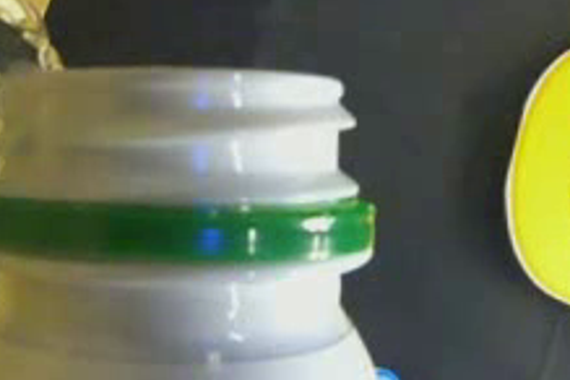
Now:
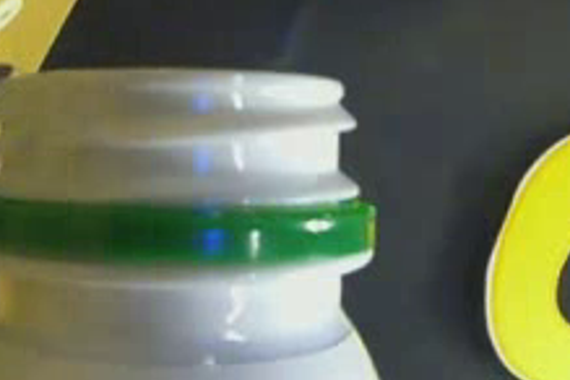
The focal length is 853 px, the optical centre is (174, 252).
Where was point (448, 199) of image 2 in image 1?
[457, 122]
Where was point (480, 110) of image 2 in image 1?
[476, 33]
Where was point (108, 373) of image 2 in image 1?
moved
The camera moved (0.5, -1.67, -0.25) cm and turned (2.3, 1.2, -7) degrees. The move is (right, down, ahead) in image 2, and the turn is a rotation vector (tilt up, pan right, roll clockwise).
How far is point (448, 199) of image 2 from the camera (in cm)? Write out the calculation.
Match in image 1: (457, 122)
Lens distortion: too large to triangulate
Depth by eye ≈ 77.1 cm
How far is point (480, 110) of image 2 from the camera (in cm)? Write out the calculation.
Match in image 1: (476, 33)
Lens distortion: too large to triangulate
Depth by eye ≈ 77.6 cm
